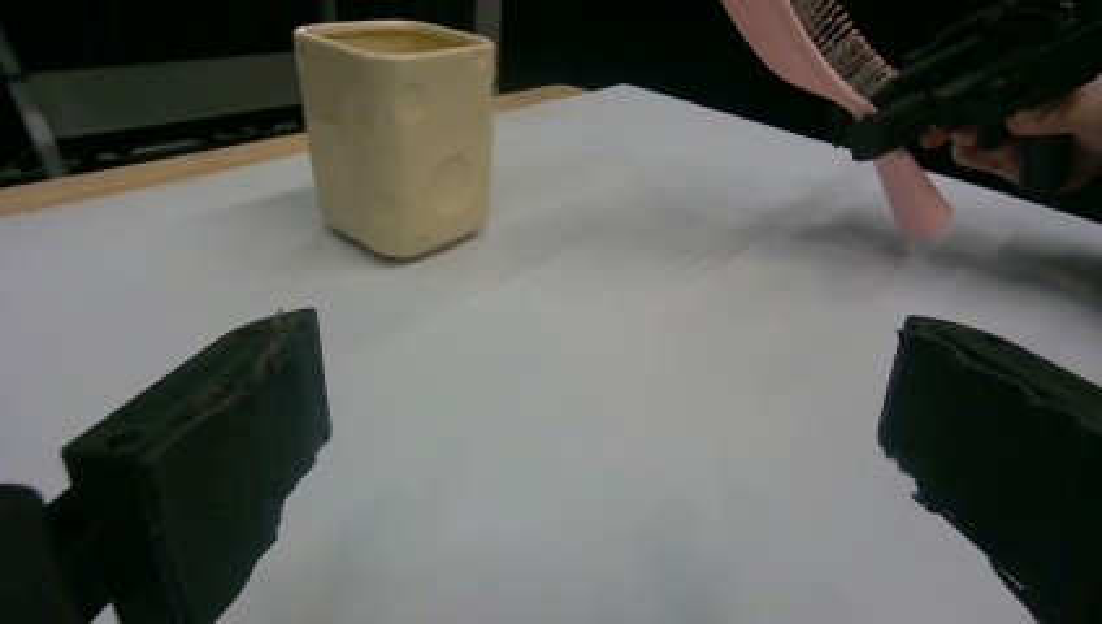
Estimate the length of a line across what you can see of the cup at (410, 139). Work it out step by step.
Real span ≈ 9.7 cm
Opposite edges: (307, 139), (489, 139)
Span in the image = 489 - 307 = 182 px
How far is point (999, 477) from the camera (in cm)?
7.0
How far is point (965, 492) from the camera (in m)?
0.075
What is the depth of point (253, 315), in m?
0.267
